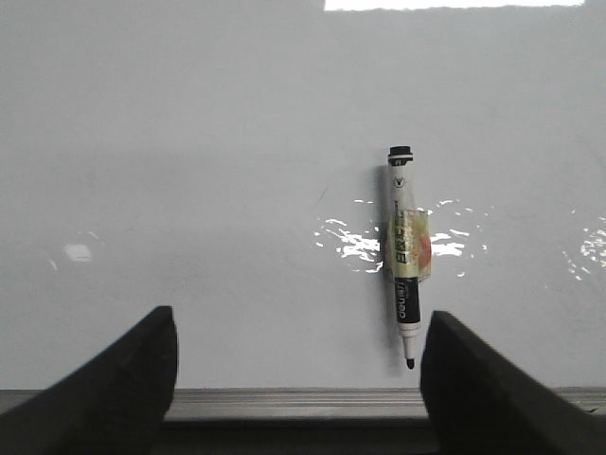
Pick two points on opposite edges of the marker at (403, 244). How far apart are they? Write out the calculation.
Real size ≈ 13.8 cm
Edges: (399, 146), (409, 367)
Apparent size = √((409 − 399)² + (367 − 146)²) = 221 px
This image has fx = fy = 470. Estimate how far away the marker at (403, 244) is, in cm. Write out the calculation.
Depth = focal length × real size / apparent size = 470 × 13.8 / 221 = 29.3 cm
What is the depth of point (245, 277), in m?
0.305
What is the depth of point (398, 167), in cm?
28.7
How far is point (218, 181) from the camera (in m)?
0.307
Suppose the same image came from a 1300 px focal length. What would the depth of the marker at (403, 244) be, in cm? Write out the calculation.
Depth = focal length × real size / apparent size = 1300 × 13.8 / 221 = 81.2 cm
